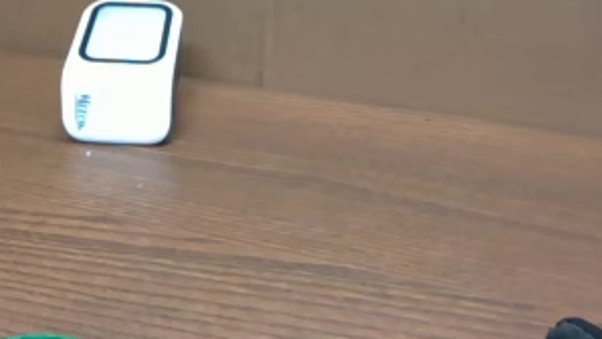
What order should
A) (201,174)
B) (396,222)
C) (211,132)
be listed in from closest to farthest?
(396,222), (201,174), (211,132)

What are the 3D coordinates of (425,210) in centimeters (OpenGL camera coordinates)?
(8.7, -2.8, -48.5)

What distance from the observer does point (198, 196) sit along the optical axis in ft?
1.55

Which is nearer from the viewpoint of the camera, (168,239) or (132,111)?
(168,239)

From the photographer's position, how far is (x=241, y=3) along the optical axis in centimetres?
61.7

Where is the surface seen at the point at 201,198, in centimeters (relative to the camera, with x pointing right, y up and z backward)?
(-7.3, -2.0, -47.0)

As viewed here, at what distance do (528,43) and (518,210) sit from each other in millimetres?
168

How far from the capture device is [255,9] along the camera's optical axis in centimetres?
61.7

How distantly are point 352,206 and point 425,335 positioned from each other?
0.421ft

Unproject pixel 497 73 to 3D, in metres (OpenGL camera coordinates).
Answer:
(0.174, 0.087, -0.601)

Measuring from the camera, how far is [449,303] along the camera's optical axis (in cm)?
39.9

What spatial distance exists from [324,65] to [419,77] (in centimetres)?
8.9

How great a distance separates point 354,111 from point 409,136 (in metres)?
0.06

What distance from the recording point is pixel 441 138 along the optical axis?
0.59 m

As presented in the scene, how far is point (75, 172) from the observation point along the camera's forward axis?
48.5 centimetres

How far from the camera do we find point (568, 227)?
484 millimetres

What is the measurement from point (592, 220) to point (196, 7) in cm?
38.9

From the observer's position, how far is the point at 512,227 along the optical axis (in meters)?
0.48

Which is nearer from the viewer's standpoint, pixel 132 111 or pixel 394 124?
pixel 132 111

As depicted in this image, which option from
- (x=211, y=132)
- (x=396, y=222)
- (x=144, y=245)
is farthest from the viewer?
(x=211, y=132)

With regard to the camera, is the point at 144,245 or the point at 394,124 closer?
the point at 144,245

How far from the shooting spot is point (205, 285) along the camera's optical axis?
391 millimetres

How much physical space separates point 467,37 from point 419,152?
0.12 meters
